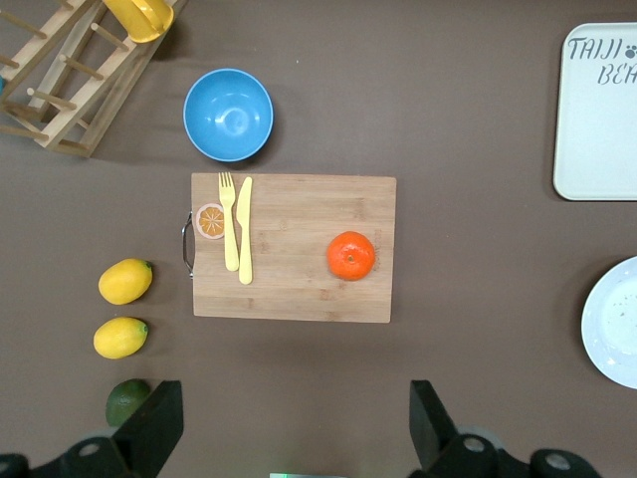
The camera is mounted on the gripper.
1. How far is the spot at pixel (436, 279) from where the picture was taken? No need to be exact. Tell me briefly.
The camera is 635 millimeters from the spot at pixel (436, 279).
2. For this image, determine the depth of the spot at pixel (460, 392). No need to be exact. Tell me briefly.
654 millimeters, roughly.
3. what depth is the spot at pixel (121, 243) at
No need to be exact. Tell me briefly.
Depth: 644 millimeters.
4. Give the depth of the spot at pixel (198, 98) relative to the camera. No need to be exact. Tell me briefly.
About 577 millimeters from the camera.
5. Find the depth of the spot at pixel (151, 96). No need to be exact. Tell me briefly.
The spot at pixel (151, 96) sits about 615 millimeters away.
